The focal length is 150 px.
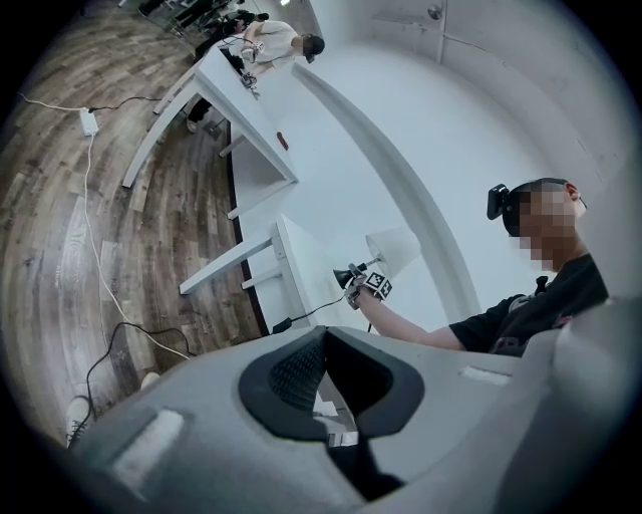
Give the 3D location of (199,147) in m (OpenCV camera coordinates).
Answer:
(-1.241, -1.052, 1.087)

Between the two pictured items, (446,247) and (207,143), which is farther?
(207,143)

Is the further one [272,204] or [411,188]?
[272,204]

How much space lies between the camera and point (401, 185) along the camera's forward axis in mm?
945

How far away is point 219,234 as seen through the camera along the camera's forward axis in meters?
1.082

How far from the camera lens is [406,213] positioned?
3.004 ft

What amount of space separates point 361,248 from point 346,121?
1186 millimetres

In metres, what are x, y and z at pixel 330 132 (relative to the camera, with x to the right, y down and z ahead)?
(0.070, -1.083, 1.164)

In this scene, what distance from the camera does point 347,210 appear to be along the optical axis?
102.3 centimetres

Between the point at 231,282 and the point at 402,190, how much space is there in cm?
139.8

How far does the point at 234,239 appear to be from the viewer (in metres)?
1.222

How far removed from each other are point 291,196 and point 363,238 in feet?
2.151

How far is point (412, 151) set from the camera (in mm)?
805

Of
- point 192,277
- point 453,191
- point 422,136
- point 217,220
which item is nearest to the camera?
point 192,277

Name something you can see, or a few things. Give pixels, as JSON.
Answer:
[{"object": "lamp", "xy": [395, 249]}]

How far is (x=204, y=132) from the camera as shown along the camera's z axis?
119.0 cm

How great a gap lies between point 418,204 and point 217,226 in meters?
1.519

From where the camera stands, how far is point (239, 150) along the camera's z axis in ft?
4.790
